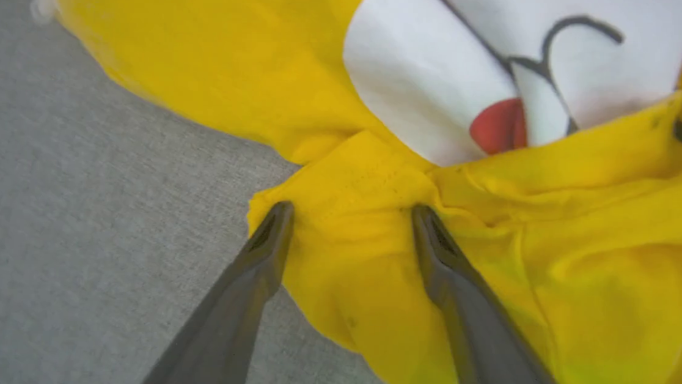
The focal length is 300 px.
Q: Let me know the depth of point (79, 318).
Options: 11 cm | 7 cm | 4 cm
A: 11 cm
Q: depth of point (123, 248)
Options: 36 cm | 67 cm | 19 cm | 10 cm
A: 10 cm
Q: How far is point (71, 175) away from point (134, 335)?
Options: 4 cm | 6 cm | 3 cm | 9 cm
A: 6 cm
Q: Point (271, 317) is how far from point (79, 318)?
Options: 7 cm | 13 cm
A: 7 cm
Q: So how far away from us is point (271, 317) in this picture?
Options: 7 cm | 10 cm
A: 10 cm
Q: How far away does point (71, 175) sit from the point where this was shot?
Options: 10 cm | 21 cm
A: 10 cm
